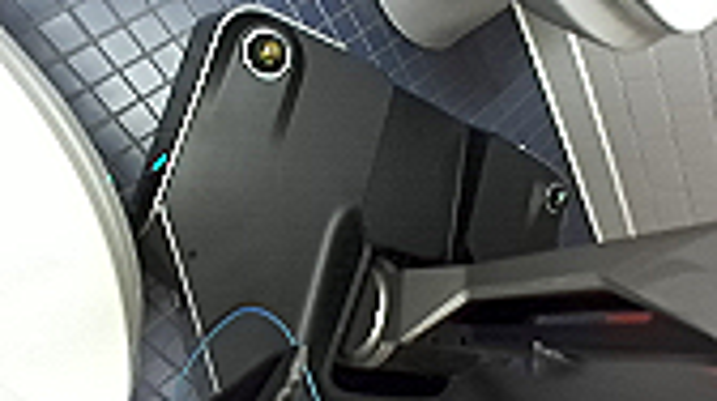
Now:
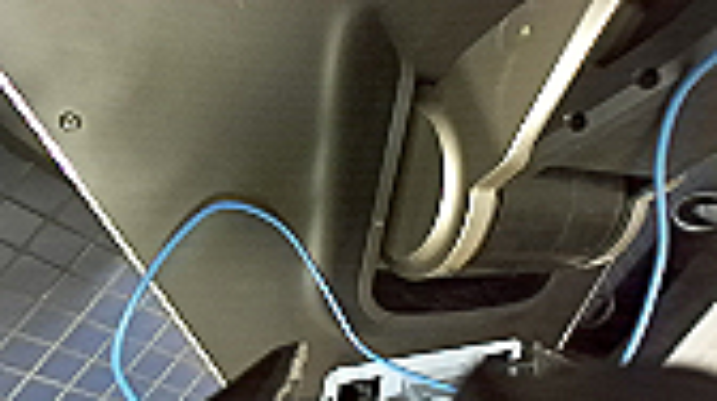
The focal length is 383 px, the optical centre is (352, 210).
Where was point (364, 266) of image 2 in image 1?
[328, 355]
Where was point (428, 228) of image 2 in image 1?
[365, 336]
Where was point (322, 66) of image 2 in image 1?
[323, 237]
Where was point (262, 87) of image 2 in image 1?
[289, 245]
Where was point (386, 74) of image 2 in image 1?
[356, 248]
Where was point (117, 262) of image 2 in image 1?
hidden
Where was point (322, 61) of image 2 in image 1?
[323, 235]
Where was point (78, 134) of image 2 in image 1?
[195, 260]
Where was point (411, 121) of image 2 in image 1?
[366, 275]
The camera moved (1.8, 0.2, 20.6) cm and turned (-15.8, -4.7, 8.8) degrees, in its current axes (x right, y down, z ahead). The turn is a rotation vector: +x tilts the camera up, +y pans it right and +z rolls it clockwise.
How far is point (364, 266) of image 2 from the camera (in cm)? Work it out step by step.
In image 1: (328, 355)
Lens distortion: small
Corrected for the turn = (328, 355) rotated by (15.8, 4.7, -8.8) degrees = (373, 243)
Parallax in y = 243 - 266 = -23 px
Pixels from centre = 243 - 210 = 33 px
Depth = (focal length * move down - pixels from centre * move ahead) / parallax = (383 * 0.2 - 33 * 20.6) / (-23) = (76.6 - 679.8) / (-23) = -603.2 / (-23) = 26.2 cm
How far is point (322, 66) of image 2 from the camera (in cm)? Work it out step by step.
In image 1: (323, 237)
Lens distortion: small
Corrected for the turn = (323, 237) rotated by (15.8, 4.7, -8.8) degrees = (351, 132)
Parallax in y = 132 - 66 = 66 px
Pixels from centre = 132 - 210 = -78 px
Depth = (focal length * move down - pixels from centre * move ahead) / parallax = (383 * 0.2 - (-78) * 20.6) / 66 = (76.6 - (-1606.8)) / 66 = 1683.4 / 66 = 25.5 cm
